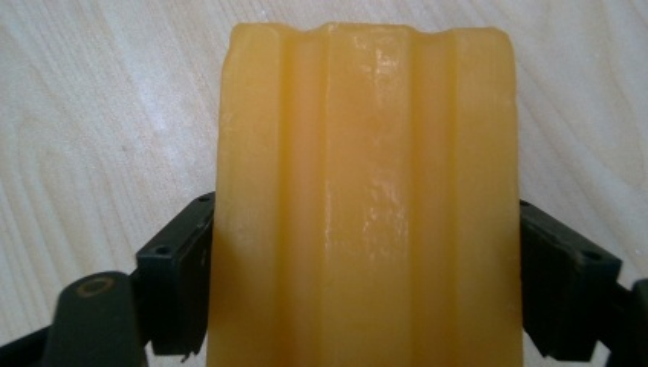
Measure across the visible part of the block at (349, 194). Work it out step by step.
Actual size ≈ 6.9 cm
Opposite edges: (217, 194), (518, 194)
Size in the image = 518 - 217 = 301 px
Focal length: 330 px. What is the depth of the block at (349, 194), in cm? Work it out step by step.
Depth = focal length · actual size / size in the image = 330 · 6.9 / 301 = 7.6 cm
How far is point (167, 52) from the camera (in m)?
0.11
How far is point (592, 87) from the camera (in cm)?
10.8
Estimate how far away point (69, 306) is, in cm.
5.7
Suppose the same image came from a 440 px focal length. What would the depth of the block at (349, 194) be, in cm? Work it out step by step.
Depth = focal length · actual size / size in the image = 440 · 6.9 / 301 = 10.1 cm
